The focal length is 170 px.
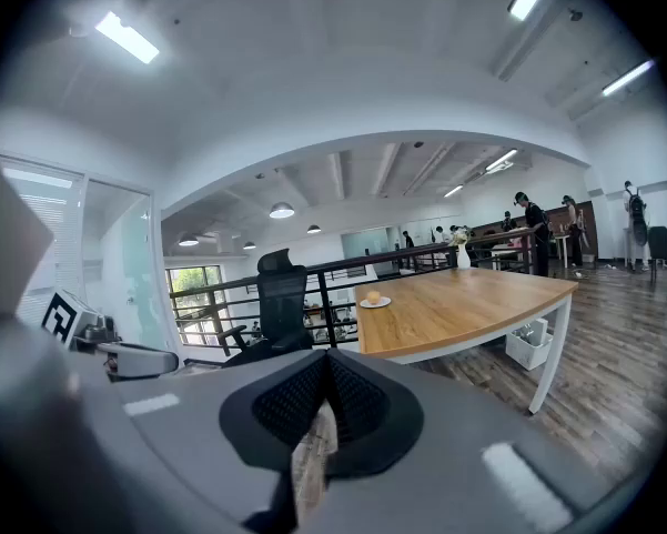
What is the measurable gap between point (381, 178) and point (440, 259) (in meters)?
3.132

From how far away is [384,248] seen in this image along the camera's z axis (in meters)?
6.663

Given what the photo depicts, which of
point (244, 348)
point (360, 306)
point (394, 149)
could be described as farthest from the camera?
point (394, 149)

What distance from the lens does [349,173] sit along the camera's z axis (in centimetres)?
480.9

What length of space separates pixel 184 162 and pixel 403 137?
2.666m

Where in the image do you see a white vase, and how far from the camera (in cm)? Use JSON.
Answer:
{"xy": [464, 255], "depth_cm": 114.4}

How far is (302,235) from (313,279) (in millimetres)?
1815

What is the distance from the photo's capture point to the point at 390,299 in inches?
32.07

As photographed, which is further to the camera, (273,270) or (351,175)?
(351,175)

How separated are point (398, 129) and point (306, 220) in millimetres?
5511

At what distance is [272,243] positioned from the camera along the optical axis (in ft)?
21.870

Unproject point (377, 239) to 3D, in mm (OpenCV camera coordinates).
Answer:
(1816, -1134, 6693)

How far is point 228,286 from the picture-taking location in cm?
159.8

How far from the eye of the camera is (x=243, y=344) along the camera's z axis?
3.712ft

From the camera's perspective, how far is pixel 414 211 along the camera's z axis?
6.068 metres

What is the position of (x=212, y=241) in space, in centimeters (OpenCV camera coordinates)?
(-397.4, -84.8, 474.8)

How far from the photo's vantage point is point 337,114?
134.9 centimetres

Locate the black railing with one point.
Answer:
(414, 258)
